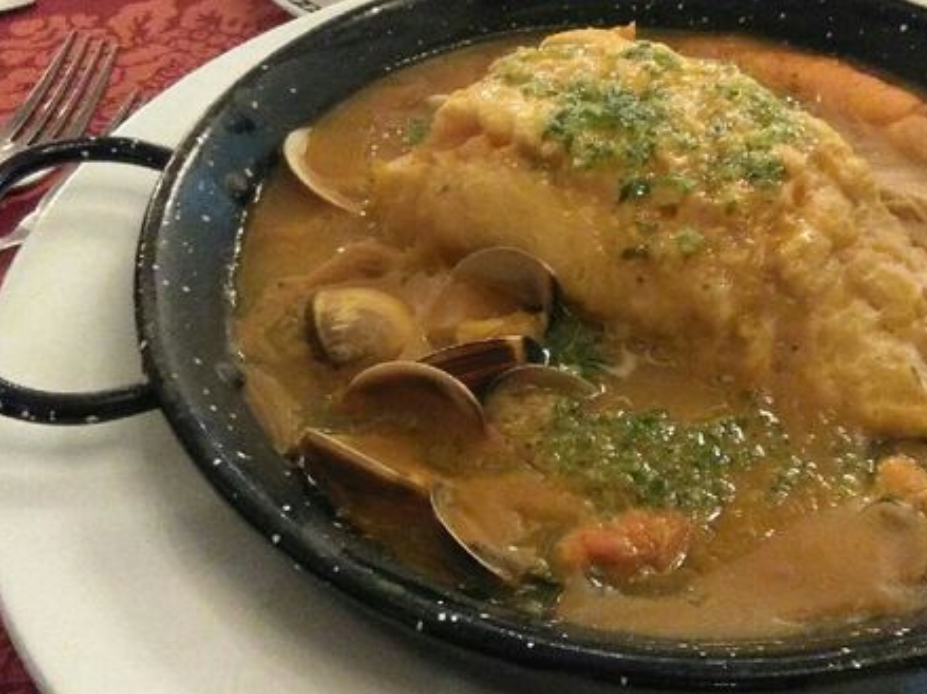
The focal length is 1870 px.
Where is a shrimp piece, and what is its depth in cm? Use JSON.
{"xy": [626, 545], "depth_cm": 39.9}
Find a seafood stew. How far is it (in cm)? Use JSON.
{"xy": [666, 334], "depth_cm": 44.4}
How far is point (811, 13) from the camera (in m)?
0.53
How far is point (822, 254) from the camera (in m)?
0.44
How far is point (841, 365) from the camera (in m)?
0.44
